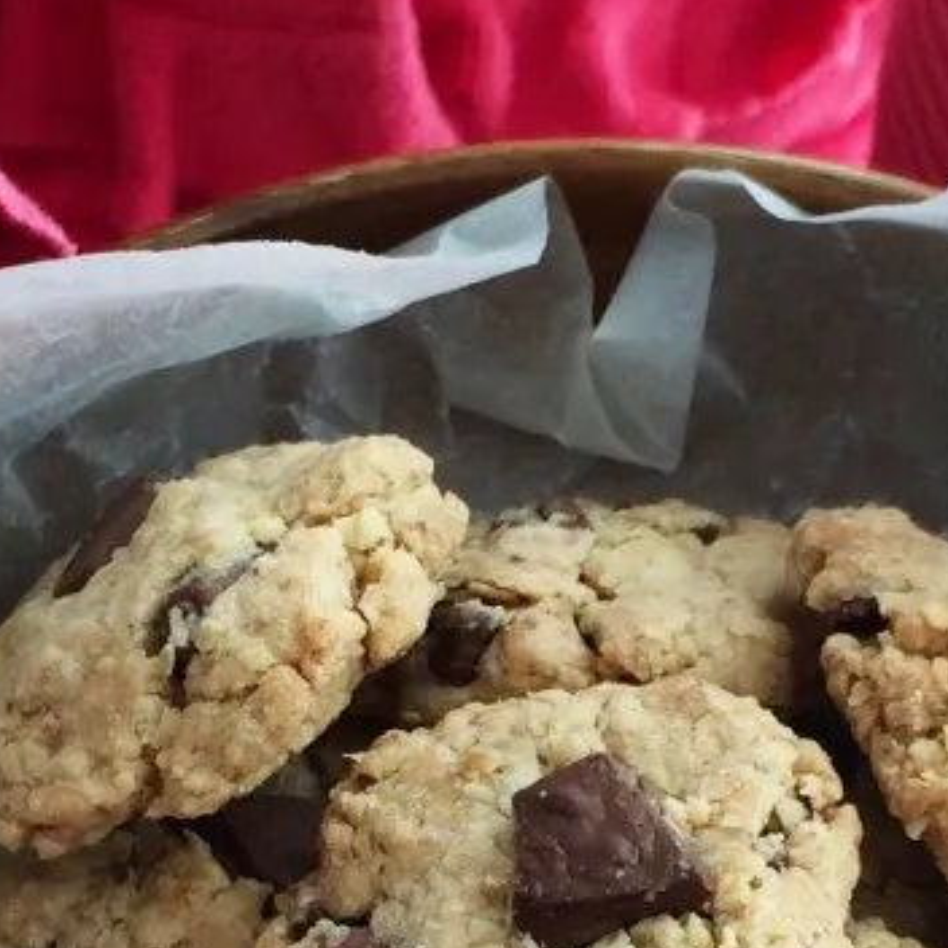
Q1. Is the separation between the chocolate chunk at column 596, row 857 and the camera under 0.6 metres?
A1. Yes.

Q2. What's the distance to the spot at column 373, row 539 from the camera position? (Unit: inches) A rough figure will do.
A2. 15 inches.

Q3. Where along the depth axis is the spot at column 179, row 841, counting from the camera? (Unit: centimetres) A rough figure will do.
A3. 40 centimetres.

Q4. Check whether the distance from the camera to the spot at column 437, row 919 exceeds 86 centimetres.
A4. No.

